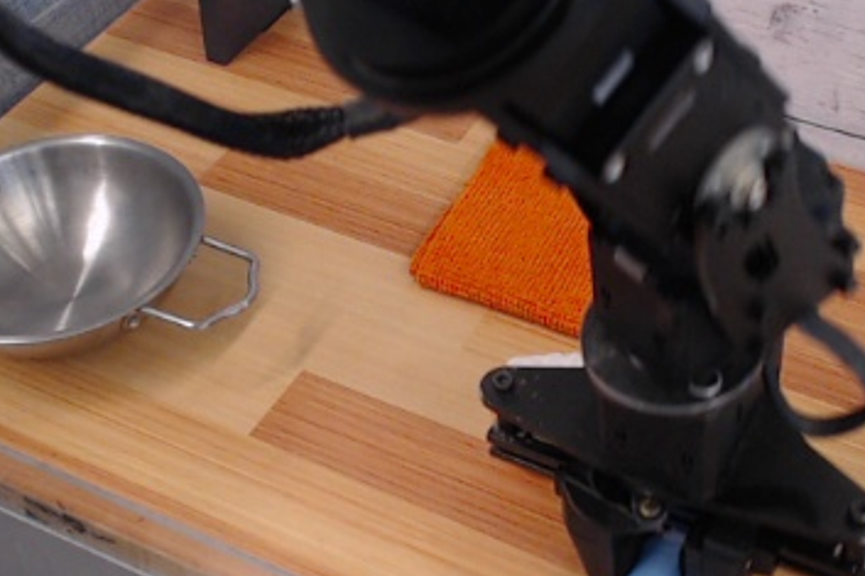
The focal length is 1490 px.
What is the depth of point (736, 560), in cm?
35.0
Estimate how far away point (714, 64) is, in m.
0.230
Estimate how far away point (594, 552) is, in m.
0.382
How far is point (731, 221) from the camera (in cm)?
25.4
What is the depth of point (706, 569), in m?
0.358
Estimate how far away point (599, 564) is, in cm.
38.8
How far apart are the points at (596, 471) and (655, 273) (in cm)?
9.5
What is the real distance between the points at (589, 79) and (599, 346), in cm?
10.0
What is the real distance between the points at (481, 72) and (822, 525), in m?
0.179
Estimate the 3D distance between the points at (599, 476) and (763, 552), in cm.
4.3
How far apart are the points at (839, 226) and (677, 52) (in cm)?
8.0
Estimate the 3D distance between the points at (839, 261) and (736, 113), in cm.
5.8
